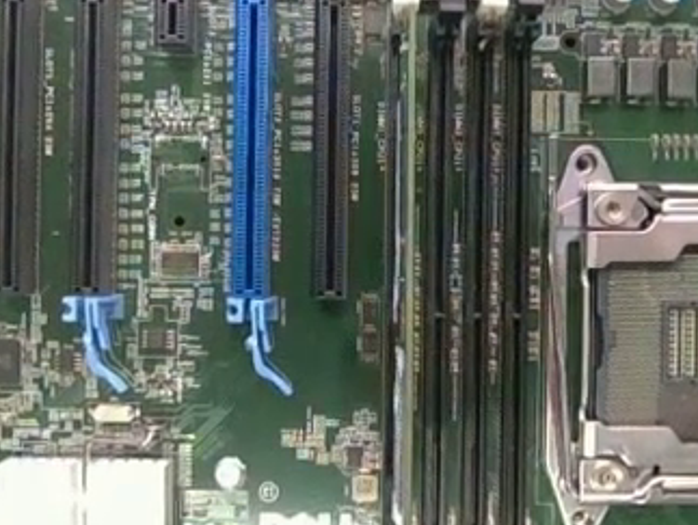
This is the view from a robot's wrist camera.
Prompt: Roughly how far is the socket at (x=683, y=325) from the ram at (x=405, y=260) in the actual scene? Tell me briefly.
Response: The distance is about 78 millimeters.

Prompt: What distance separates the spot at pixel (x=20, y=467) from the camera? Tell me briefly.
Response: I'd estimate 216 millimeters.

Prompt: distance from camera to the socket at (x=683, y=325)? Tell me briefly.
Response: I'd estimate 222 millimeters.

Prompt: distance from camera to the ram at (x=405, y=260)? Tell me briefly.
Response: 207 millimeters from the camera.

